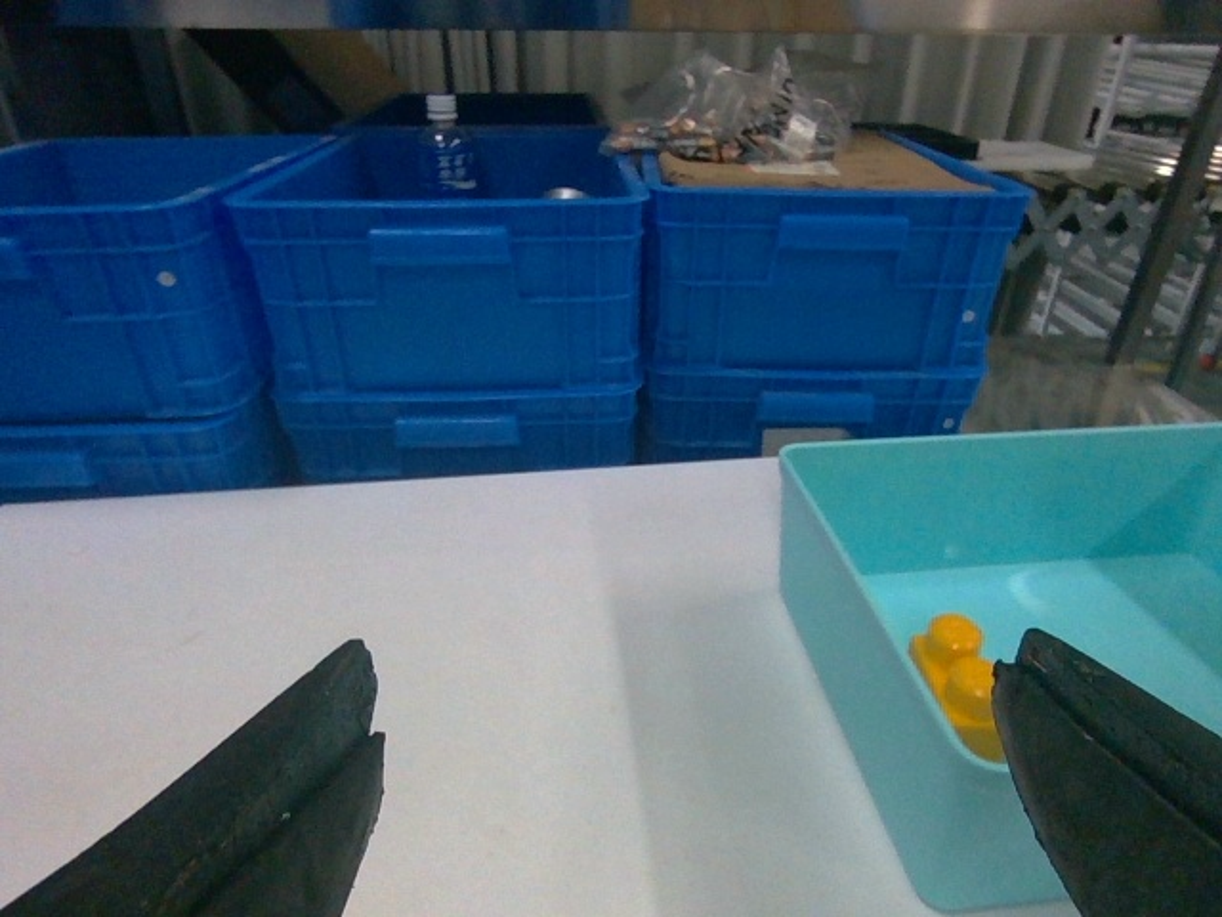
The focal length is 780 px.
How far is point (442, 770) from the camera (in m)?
0.380
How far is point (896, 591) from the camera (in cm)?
49.7
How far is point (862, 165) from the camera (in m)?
0.798
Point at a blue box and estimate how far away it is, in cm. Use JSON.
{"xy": [396, 291], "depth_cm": 60.0}
